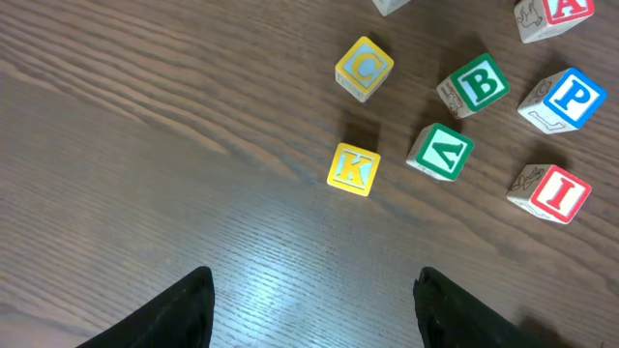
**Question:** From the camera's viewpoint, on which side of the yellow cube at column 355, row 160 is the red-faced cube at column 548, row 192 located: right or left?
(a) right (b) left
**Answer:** (a)

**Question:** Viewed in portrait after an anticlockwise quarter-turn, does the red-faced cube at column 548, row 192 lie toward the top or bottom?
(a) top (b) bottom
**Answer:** (a)

